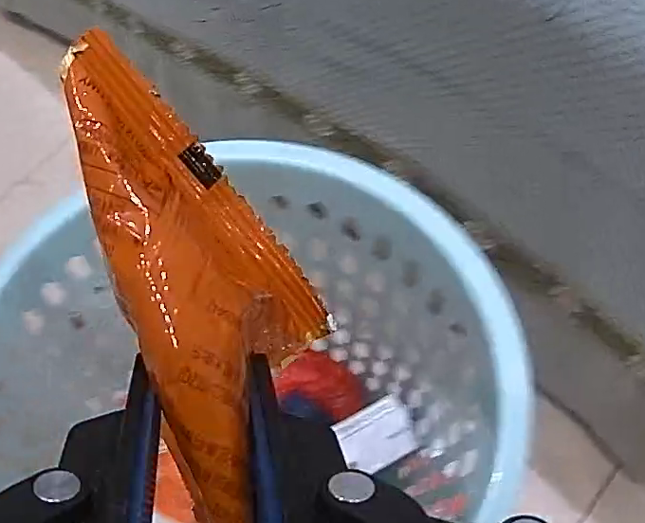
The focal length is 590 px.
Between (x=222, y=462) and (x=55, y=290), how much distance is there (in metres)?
0.245

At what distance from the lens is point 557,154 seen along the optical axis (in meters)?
0.319

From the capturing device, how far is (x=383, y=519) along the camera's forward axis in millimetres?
76

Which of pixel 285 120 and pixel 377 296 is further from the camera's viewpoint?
pixel 285 120

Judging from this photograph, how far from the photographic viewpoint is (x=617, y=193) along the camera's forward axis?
30.4cm

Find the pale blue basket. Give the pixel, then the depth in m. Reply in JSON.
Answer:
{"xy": [444, 274], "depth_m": 0.270}

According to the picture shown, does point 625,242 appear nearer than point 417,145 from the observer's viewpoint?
Yes

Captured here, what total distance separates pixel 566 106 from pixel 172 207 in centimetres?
25.4

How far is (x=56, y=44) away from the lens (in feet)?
2.846

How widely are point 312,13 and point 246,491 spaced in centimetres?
35.0

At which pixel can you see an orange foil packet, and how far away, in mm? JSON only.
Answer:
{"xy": [178, 236], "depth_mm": 103}

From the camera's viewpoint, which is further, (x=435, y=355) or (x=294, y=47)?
(x=294, y=47)

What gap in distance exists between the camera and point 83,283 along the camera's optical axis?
31.5cm

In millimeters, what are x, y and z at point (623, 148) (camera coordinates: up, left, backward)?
(56, -163, -278)

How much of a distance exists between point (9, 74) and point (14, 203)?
0.976ft

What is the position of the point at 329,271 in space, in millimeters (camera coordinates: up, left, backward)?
(-6, -4, -349)

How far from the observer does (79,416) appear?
33.8cm

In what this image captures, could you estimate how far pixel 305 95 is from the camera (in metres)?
0.460

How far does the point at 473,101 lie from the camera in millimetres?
337
